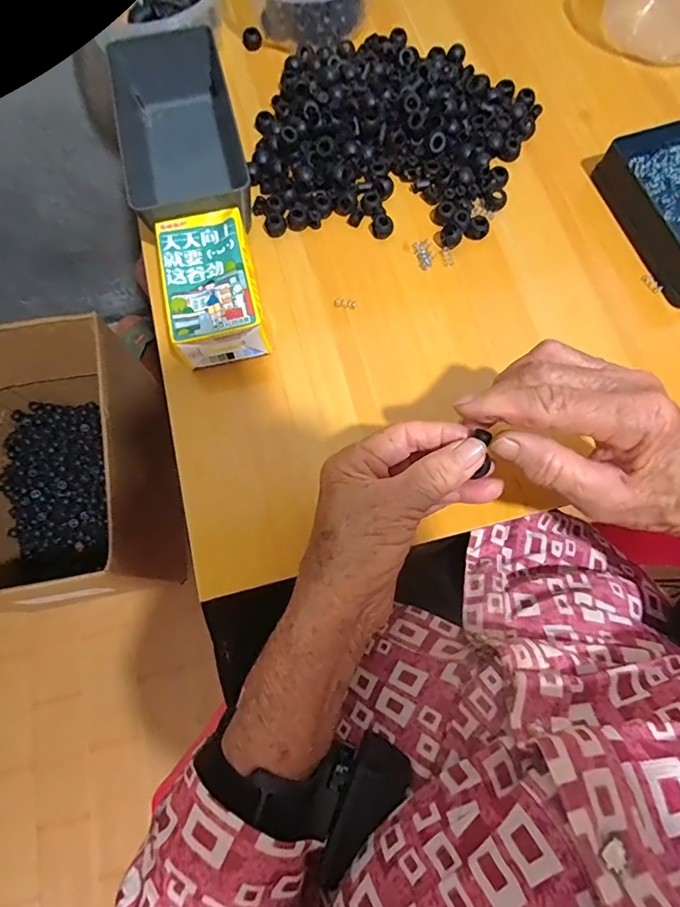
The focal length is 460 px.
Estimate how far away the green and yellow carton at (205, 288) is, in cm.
34.9
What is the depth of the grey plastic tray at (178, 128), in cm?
38.7
